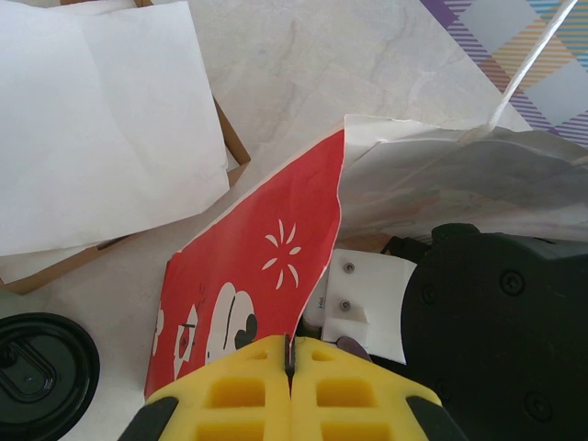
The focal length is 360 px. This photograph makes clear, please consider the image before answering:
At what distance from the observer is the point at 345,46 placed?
0.48 m

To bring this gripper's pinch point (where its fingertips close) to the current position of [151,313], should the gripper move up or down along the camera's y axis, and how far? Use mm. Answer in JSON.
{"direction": "down", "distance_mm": 44}

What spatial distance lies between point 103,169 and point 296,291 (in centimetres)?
24.0

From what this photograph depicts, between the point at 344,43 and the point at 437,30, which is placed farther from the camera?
the point at 437,30

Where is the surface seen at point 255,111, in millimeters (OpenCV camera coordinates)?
(-37, -123, 402)

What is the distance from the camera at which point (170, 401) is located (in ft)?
0.20

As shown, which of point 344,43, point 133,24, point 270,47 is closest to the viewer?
point 133,24

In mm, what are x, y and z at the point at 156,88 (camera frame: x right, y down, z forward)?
(-113, -114, 307)

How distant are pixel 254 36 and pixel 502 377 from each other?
0.44 metres

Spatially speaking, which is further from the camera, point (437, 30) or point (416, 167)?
point (437, 30)

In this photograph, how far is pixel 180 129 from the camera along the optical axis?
0.30 meters

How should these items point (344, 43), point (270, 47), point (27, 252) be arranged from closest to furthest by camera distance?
point (27, 252), point (270, 47), point (344, 43)

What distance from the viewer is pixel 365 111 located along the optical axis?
1.523 feet

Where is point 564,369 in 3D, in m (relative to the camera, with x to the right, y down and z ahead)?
(0.059, 0.032, 0.076)

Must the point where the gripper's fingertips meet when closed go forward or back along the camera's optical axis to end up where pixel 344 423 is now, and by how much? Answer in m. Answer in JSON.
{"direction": "back", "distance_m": 0.035}

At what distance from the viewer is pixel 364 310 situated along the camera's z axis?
189 mm

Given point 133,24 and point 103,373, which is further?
point 133,24

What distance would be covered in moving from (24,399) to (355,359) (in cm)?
28.2

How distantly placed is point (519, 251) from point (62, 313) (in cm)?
31.4

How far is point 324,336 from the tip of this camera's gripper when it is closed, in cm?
9.6

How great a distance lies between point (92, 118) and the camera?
0.951 feet

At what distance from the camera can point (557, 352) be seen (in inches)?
3.07

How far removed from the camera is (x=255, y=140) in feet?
1.29

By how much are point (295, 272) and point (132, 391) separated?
9.98 inches

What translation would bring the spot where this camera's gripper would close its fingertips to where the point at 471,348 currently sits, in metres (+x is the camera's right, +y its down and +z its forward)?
(0.049, -0.001, 0.005)

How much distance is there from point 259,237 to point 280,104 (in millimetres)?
316

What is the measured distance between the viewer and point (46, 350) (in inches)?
10.23
